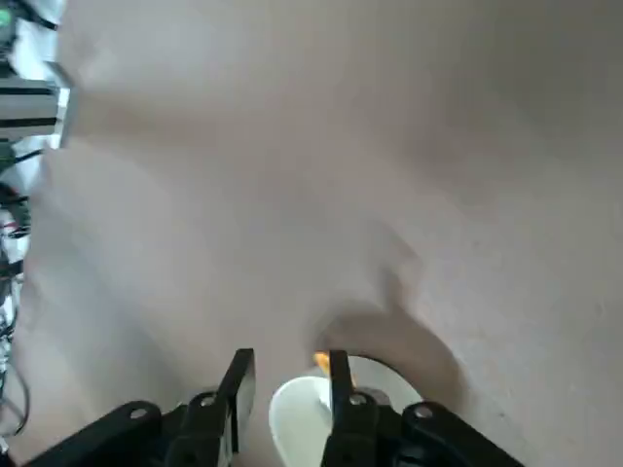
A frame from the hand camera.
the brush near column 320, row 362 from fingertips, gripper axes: Right: 1.3 cm / down: 3.9 cm / forward: 8.7 cm.
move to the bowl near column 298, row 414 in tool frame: Left: 0.3 cm / down: 9.3 cm / forward: 11.3 cm.
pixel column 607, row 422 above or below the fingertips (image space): Below.
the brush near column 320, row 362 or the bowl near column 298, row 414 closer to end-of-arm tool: The brush.
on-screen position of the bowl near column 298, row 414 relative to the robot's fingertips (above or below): Below.
